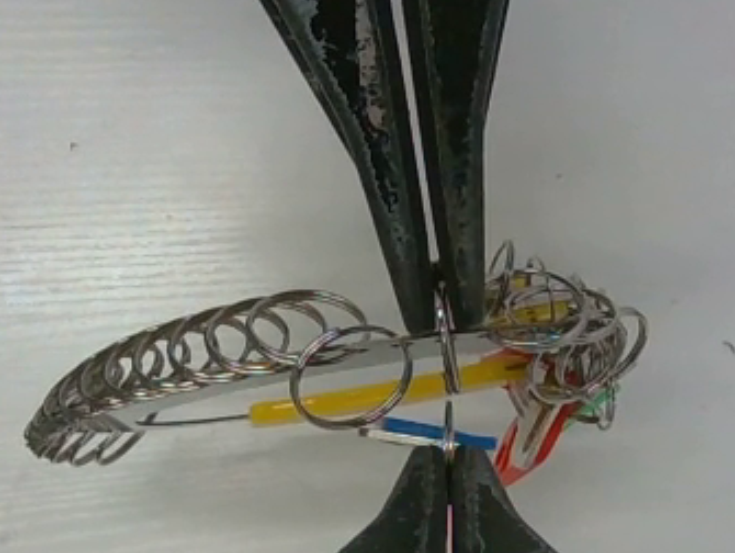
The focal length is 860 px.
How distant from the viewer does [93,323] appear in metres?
0.275

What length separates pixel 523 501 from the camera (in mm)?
269

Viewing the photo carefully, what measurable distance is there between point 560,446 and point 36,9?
0.722ft

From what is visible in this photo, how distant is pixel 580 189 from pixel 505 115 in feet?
0.119

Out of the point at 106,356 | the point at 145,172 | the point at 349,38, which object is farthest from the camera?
the point at 145,172

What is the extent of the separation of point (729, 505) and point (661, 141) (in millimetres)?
129

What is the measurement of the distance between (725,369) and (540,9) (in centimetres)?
14.1

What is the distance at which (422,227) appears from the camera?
0.130 metres

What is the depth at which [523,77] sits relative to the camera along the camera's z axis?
0.301m

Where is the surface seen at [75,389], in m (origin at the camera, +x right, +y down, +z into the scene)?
(-0.059, 0.024, 0.181)

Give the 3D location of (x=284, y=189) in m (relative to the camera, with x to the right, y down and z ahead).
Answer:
(-0.026, -0.027, 0.287)

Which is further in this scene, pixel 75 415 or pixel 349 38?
pixel 75 415

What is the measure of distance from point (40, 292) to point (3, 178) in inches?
1.50

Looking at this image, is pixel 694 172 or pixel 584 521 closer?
pixel 584 521

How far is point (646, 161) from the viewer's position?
0.297m

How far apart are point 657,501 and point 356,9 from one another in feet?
0.708

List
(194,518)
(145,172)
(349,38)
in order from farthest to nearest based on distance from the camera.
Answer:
(145,172) > (194,518) > (349,38)

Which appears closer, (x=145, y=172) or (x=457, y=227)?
(x=457, y=227)

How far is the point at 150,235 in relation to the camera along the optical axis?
282mm

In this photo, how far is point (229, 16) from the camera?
0.300 metres

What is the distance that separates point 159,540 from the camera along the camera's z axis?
0.858ft

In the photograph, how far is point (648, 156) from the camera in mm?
297

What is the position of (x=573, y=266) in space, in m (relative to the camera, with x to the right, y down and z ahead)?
(0.070, -0.003, 0.287)
